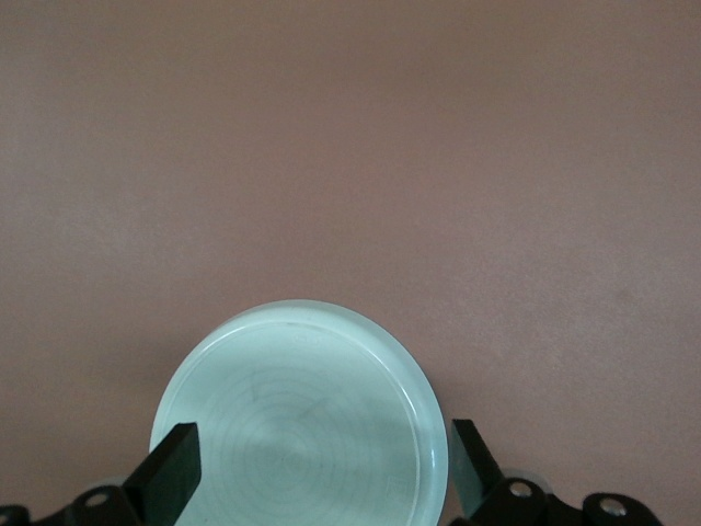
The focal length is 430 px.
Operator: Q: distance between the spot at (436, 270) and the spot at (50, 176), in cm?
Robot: roughly 29.2cm
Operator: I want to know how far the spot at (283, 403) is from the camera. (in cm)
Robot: Roughly 23.6cm from the viewpoint.
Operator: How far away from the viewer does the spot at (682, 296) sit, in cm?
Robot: 23.3cm, roughly.
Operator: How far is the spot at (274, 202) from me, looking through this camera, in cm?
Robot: Its depth is about 28.3cm.
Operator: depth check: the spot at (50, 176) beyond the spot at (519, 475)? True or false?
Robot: True.
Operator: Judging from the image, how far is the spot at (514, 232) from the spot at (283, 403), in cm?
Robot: ~16.7cm
